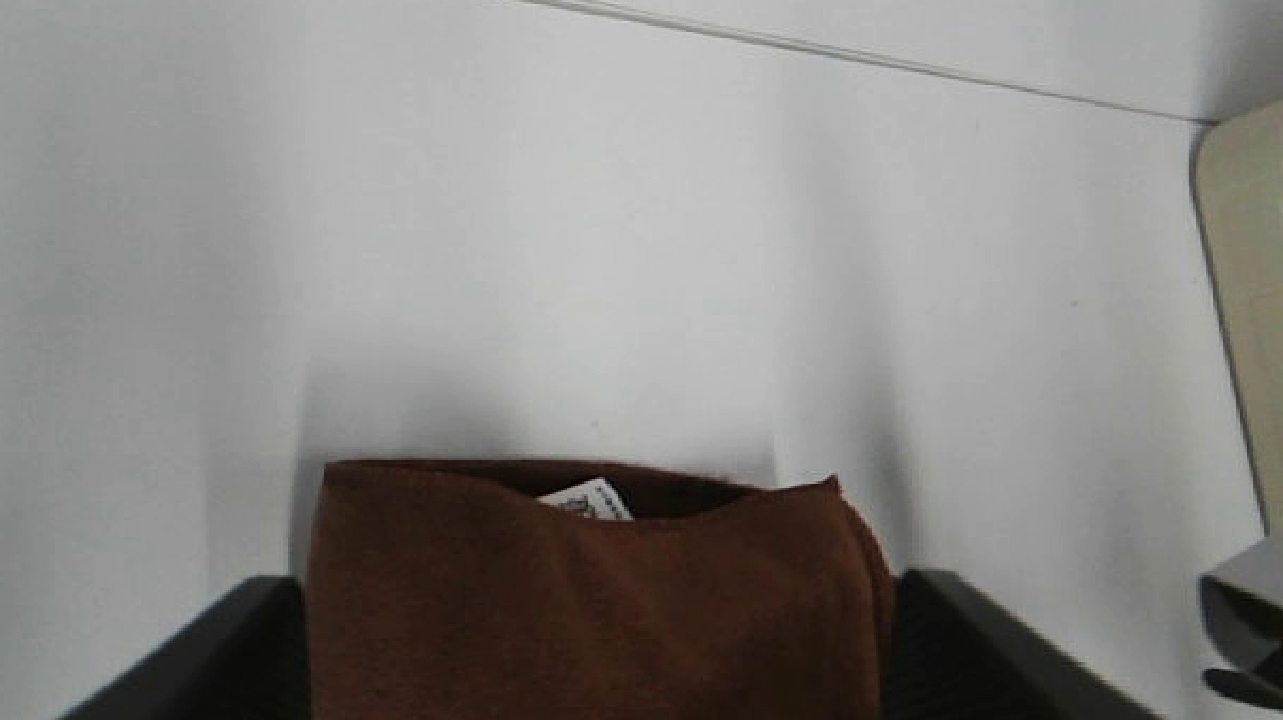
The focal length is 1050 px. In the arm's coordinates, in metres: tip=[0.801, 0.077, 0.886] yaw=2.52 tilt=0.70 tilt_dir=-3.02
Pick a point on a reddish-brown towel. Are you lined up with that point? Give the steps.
Reddish-brown towel: pixel (574, 714)
Going straight down, the gripper lands at: (237, 546)
Gap right in the image ≈ 0.059 m
Gap up in the image ≈ -0.034 m
Image right, in the arm's axes = (cos(yaw), sin(yaw)) = (cos(2.52), sin(2.52)) = (-0.813, 0.582)
Image up, in the arm's axes = (-sin(yaw), cos(yaw)) = (-0.582, -0.813)
Move = gap right × image right + gap up × image up = 0.059 × (-0.813, 0.582) + (-0.034) × (-0.582, -0.813) = (-0.028, 0.062) m
New position = tip + move = (0.801, 0.077) + (-0.028, 0.062) = (0.773, 0.139) m
Distance to move = √((-0.028)² + 0.062²) = 0.068 m
Lined up (within 0.02 m)? 0.068 ≥ 0.02, so no
